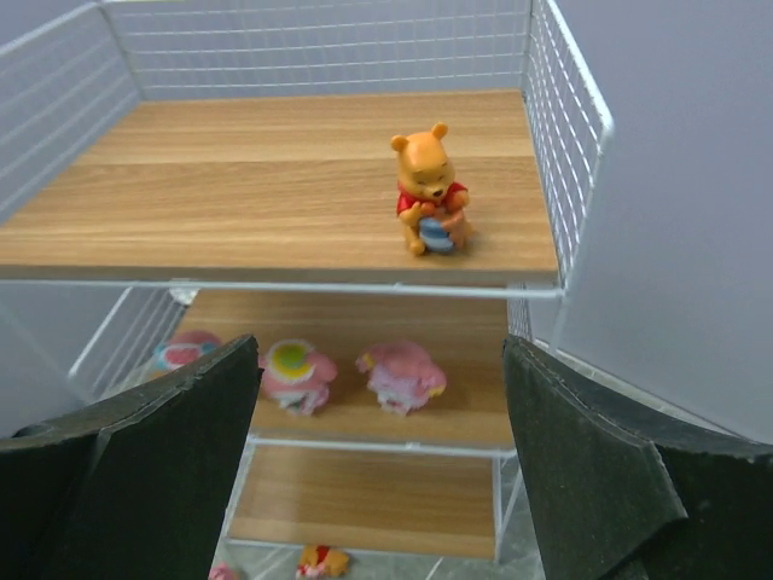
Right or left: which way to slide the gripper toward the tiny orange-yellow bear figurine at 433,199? right
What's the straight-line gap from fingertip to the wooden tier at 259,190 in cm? 15.1 centimeters
